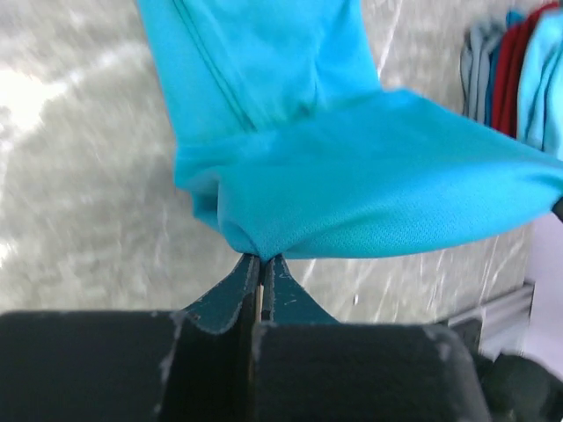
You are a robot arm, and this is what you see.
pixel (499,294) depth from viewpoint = 58.2 cm
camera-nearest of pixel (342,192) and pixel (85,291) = pixel (342,192)
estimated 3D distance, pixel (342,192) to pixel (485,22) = 42.5 cm
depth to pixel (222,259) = 29.7 cm
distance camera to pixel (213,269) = 29.4 cm
